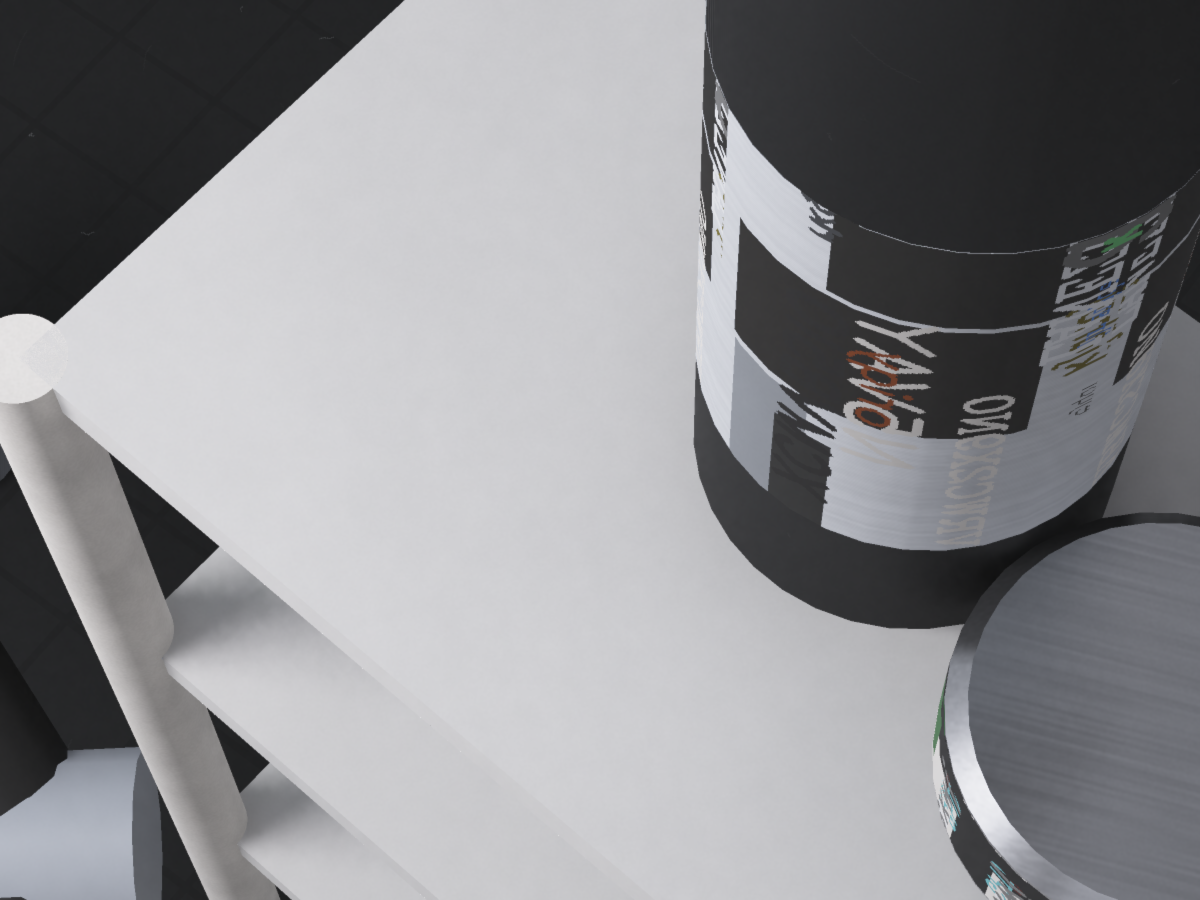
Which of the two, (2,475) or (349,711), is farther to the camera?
(2,475)

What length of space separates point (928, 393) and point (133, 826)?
0.562 metres

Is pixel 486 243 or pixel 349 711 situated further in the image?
pixel 349 711

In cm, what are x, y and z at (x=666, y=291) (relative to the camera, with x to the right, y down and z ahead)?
(1.4, -3.4, 63.6)

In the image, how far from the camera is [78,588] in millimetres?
720

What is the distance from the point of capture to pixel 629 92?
0.657 m

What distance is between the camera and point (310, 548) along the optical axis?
61.1 centimetres

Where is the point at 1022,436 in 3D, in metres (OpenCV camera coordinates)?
(0.074, -0.002, 0.524)

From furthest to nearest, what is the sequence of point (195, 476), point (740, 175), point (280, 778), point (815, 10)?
point (280, 778)
point (195, 476)
point (740, 175)
point (815, 10)

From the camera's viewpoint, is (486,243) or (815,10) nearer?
(815,10)

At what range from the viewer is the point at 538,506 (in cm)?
61.5

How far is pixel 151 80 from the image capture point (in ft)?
4.603

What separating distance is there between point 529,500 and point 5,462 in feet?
2.402

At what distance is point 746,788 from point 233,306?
0.498 feet

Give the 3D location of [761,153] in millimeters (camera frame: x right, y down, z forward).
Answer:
(25, -47, 470)

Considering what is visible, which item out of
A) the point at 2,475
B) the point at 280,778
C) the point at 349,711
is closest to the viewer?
the point at 349,711

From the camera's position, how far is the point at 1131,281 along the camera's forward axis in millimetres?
486

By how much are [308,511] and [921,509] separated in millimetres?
136

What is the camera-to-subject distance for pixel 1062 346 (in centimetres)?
49.6

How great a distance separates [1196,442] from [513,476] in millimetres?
141

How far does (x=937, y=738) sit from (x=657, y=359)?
106mm

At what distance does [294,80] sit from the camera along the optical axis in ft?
4.599

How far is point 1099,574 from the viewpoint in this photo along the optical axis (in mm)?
568
